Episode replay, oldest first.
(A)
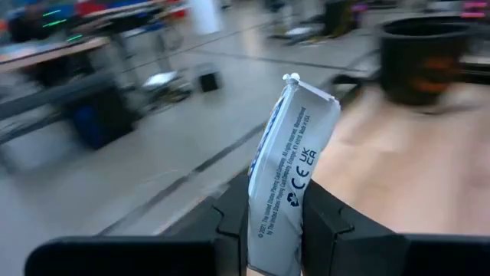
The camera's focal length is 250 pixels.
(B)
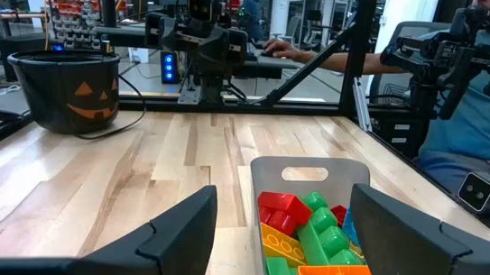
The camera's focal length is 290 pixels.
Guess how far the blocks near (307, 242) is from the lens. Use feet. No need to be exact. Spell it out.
one foot
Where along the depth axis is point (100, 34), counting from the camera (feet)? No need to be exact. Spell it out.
four feet
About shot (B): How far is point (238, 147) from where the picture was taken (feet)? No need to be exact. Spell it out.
two feet
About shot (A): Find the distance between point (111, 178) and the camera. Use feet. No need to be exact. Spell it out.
six feet
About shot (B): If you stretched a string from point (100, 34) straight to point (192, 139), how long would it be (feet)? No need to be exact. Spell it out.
three feet
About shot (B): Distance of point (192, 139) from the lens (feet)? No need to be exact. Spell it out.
two feet
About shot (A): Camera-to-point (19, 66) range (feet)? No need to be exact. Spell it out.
seven feet
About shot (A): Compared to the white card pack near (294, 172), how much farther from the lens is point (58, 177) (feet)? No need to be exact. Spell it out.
six feet
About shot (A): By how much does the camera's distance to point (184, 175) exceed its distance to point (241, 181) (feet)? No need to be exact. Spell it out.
six feet
